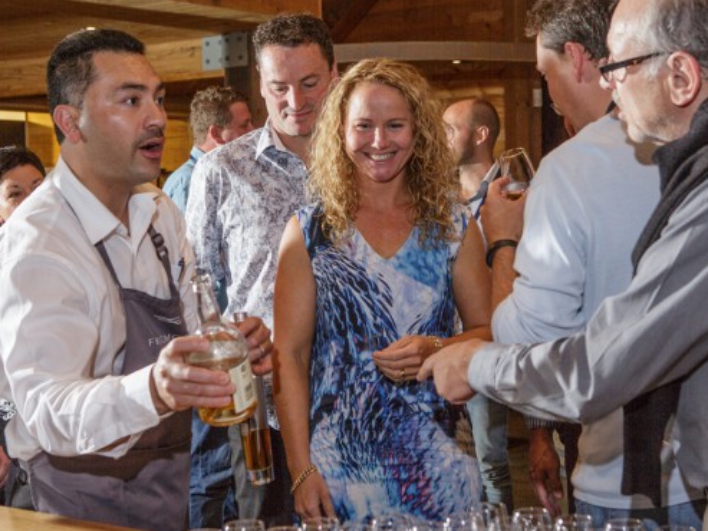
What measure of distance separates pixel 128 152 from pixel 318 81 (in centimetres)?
106

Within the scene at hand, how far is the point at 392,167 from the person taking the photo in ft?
9.78

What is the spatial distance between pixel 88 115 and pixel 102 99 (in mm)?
51

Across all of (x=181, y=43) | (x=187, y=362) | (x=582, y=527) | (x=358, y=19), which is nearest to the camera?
(x=582, y=527)

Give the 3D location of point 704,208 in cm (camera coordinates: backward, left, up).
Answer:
(-172, -52, 8)

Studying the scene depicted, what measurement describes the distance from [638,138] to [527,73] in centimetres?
715

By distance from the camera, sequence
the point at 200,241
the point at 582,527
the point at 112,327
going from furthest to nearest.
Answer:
the point at 200,241
the point at 112,327
the point at 582,527

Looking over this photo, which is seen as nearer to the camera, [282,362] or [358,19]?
[282,362]

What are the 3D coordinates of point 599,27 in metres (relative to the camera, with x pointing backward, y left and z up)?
(-2.59, -0.55, 0.53)

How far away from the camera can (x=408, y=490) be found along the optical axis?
2.77 metres

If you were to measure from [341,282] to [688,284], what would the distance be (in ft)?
4.04

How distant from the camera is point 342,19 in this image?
9411 mm

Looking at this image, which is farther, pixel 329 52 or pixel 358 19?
pixel 358 19

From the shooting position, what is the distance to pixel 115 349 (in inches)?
103

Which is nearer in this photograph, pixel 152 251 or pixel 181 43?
pixel 152 251

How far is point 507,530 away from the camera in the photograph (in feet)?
5.60

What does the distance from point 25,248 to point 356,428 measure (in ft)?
2.86

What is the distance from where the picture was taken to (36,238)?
99.4 inches

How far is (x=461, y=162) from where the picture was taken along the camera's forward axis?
19.0ft

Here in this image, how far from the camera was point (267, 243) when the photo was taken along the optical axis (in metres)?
3.53

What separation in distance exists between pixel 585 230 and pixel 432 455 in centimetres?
74

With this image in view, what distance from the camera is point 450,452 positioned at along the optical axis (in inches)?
110

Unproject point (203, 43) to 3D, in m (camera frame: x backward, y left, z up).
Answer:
(-5.58, 0.71, 1.05)
